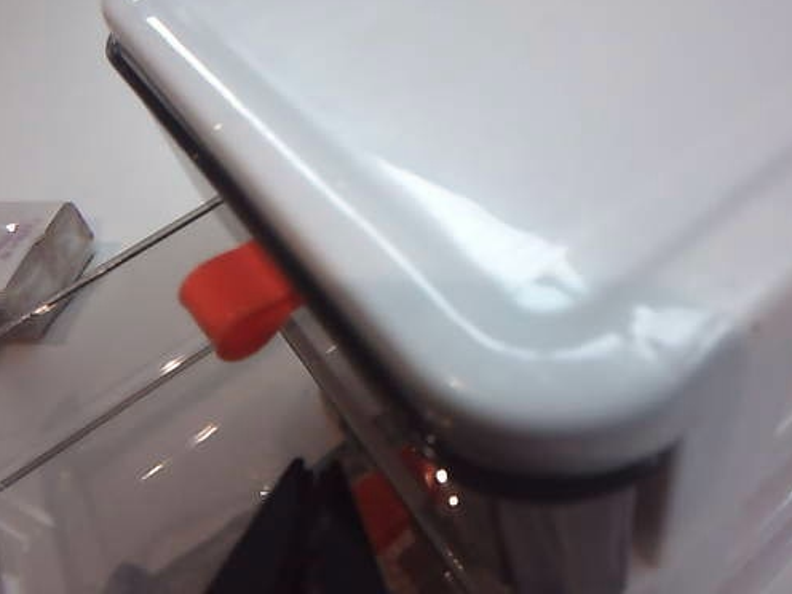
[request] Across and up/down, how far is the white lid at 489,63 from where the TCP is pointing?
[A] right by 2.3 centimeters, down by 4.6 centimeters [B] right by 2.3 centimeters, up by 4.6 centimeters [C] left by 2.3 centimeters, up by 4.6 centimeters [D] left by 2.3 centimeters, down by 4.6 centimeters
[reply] [B]
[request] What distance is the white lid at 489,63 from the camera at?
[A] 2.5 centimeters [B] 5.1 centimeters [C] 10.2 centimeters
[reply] [C]
